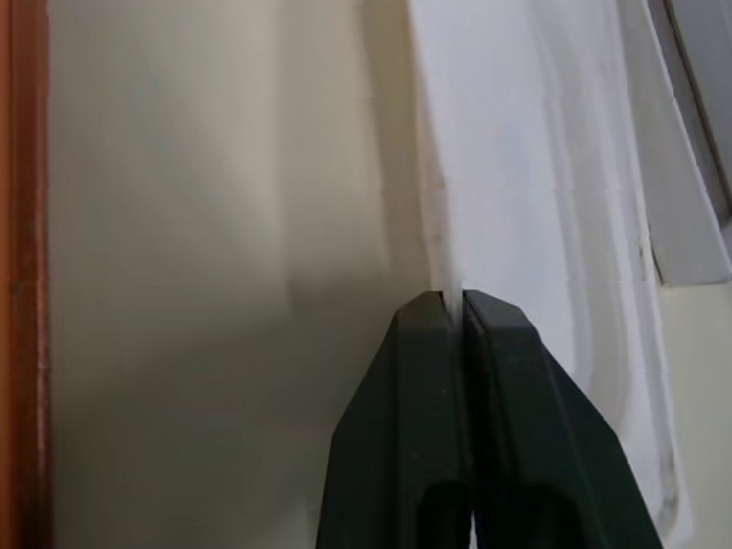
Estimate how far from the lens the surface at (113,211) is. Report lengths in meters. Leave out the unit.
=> 0.074
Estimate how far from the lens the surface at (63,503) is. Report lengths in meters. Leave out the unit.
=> 0.066
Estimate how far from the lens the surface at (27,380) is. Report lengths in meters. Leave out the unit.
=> 0.063
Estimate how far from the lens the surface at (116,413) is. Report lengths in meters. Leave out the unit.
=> 0.071
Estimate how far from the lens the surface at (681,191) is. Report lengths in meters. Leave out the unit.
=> 0.172
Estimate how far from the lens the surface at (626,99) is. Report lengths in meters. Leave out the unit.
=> 0.171
